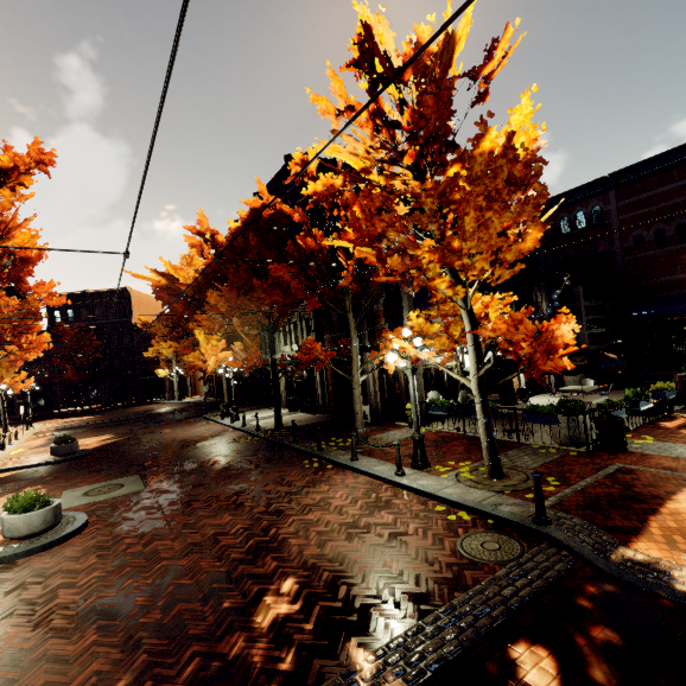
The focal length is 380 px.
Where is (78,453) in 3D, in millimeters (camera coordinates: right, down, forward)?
(-11598, 4879, 16422)

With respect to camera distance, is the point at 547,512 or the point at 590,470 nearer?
the point at 547,512

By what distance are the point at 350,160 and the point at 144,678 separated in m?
10.0

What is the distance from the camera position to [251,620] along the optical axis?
4.84 m

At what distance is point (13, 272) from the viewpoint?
17970 mm

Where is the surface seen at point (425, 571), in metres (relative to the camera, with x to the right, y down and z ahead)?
(1.21, 3.37, 5.56)

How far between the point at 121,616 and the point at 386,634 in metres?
3.67

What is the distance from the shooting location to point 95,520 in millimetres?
8814

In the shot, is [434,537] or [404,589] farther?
[434,537]

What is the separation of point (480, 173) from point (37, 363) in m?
54.1

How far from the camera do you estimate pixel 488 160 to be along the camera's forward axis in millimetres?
6685

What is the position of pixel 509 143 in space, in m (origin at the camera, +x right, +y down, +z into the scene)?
(2.88, -3.45, 6.66)

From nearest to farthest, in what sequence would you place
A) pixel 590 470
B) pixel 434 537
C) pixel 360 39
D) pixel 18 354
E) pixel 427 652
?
pixel 427 652
pixel 434 537
pixel 360 39
pixel 590 470
pixel 18 354

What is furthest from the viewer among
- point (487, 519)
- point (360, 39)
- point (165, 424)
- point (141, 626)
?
point (165, 424)

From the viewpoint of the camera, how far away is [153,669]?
416cm

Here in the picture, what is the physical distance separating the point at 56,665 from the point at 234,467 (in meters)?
8.00

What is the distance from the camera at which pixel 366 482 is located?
966cm

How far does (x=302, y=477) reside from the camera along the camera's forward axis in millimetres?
10549

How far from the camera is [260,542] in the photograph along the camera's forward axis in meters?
6.93

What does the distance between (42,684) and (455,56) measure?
1259 centimetres

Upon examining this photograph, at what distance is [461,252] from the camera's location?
7.35 metres

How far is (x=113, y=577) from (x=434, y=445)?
29.6ft

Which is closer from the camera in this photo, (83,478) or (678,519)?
(678,519)
